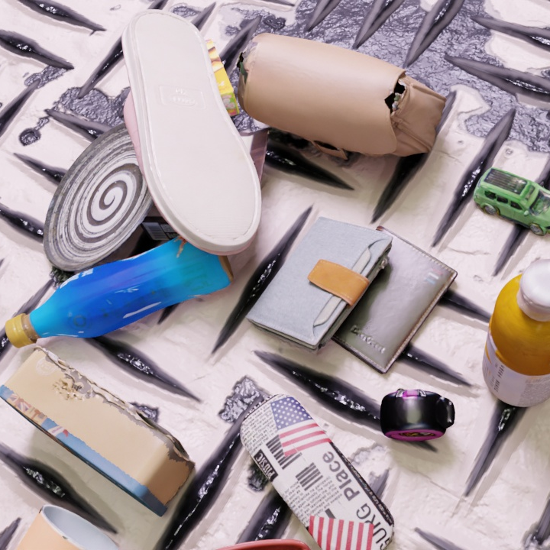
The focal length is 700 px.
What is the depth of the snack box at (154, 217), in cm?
72.9
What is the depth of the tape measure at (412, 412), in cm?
59.5
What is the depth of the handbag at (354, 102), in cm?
70.1
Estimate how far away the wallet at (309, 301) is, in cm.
65.6
